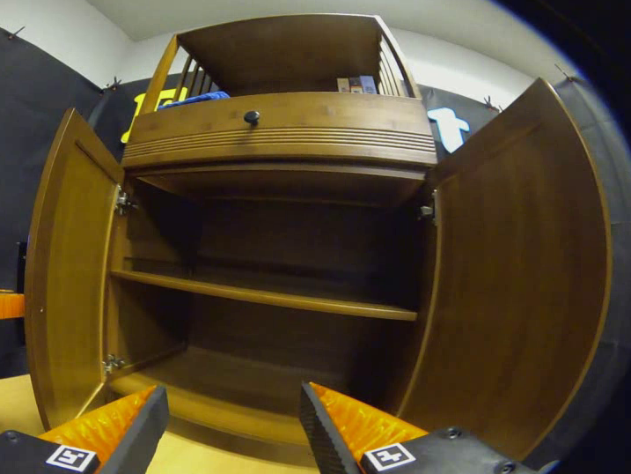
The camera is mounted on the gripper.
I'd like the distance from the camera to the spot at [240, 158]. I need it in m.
about 0.429 m

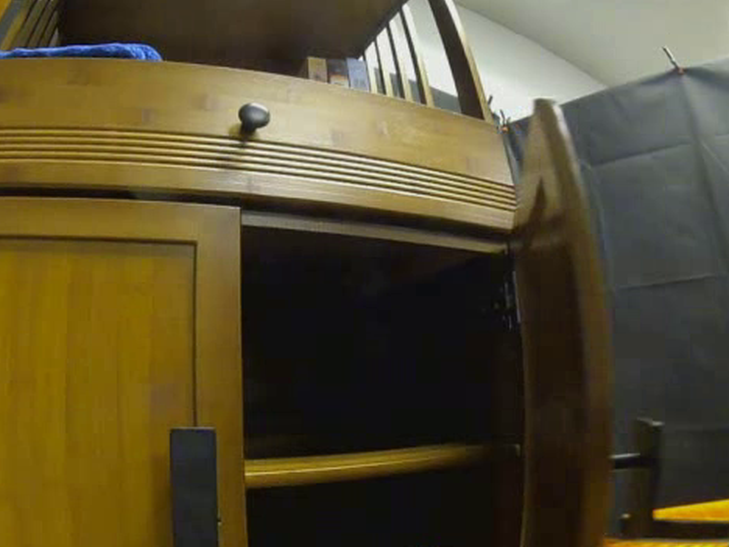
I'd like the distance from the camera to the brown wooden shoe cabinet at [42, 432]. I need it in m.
about 0.267 m

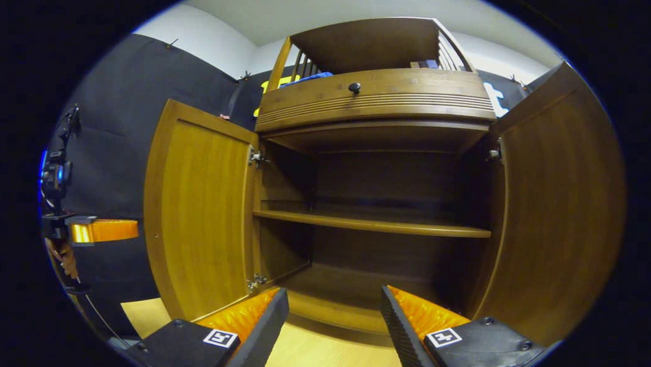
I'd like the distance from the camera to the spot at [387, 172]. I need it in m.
about 0.708 m

